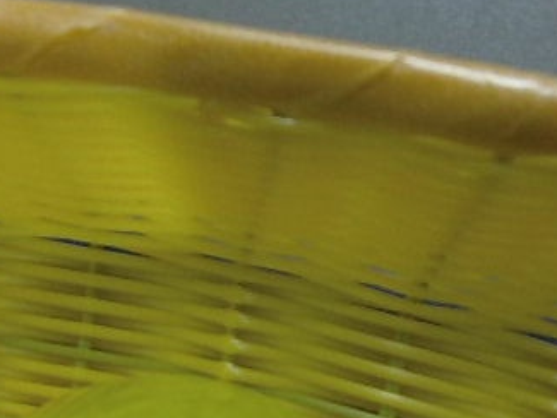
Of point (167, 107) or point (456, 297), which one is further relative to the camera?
point (456, 297)

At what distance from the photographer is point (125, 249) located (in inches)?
7.07

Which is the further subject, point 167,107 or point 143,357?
point 143,357

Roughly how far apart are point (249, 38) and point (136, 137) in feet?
0.10

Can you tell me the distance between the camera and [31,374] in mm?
179

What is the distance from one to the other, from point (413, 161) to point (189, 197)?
0.162ft

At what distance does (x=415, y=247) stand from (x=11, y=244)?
9.1 cm

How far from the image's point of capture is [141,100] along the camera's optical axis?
130 millimetres

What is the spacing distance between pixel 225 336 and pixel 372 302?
3.4 centimetres

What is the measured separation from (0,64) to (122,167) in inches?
1.19

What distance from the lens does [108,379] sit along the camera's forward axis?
17.7 cm

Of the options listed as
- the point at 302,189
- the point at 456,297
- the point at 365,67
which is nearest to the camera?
the point at 365,67

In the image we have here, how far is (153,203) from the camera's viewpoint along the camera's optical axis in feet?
0.53

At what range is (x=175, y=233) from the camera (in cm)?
17.4

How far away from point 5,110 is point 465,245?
86mm

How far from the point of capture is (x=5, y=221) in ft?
0.59

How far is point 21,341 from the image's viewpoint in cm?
18.0

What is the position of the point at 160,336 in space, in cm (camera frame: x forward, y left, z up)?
(17.8, 2.7, -2.9)

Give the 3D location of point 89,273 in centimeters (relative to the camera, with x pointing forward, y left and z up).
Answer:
(17.9, 4.2, -1.5)

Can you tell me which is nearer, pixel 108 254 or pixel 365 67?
pixel 365 67

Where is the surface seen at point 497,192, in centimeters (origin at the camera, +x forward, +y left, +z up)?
(13.1, -3.7, 0.3)

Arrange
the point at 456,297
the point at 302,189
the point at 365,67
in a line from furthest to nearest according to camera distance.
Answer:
the point at 456,297 > the point at 302,189 > the point at 365,67

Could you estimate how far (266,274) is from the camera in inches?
6.89
